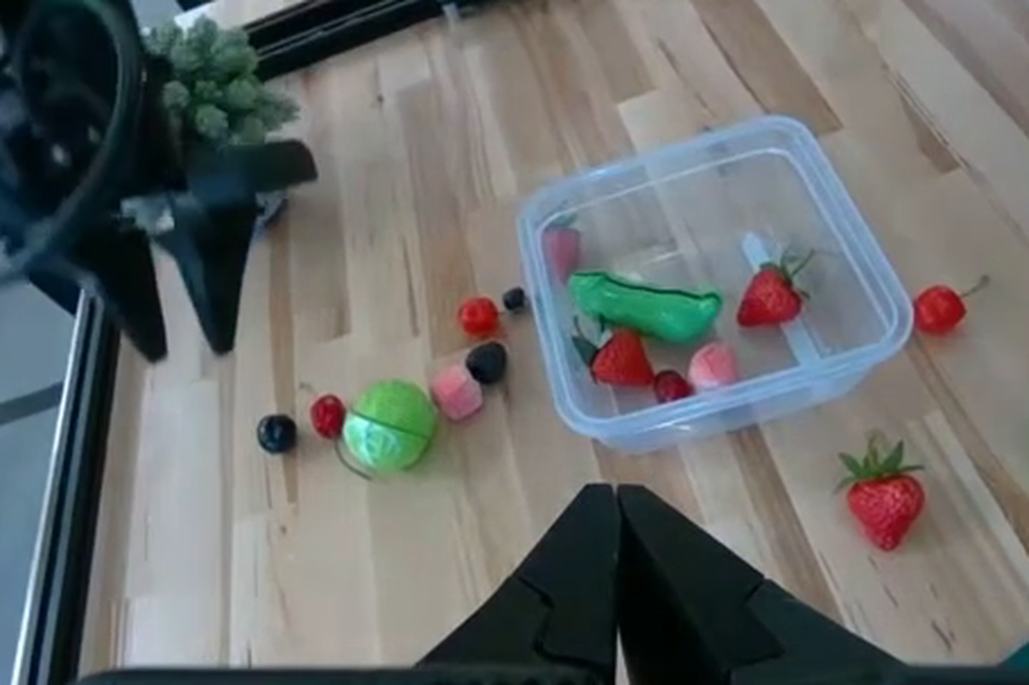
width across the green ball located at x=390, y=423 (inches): 1.8
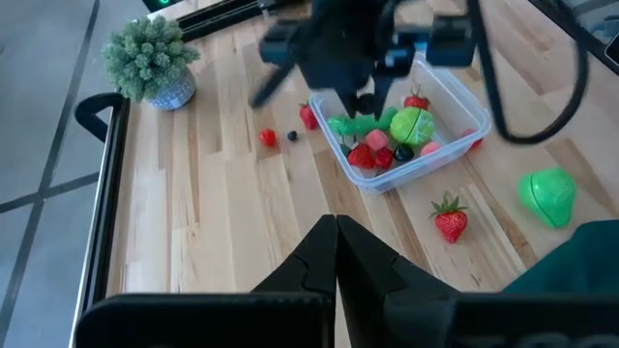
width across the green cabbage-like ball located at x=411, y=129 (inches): 2.1
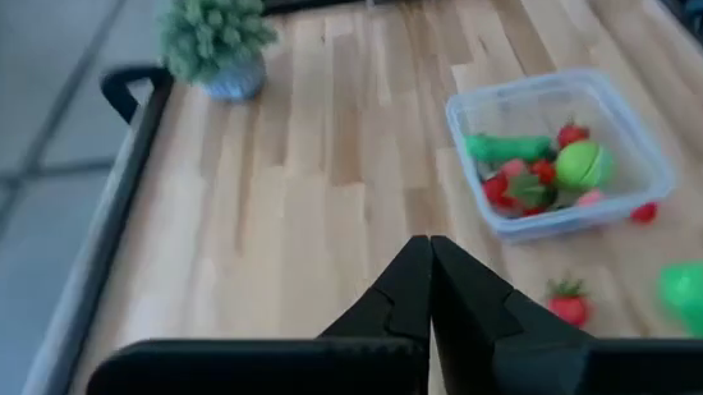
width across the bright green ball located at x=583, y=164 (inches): 2.0
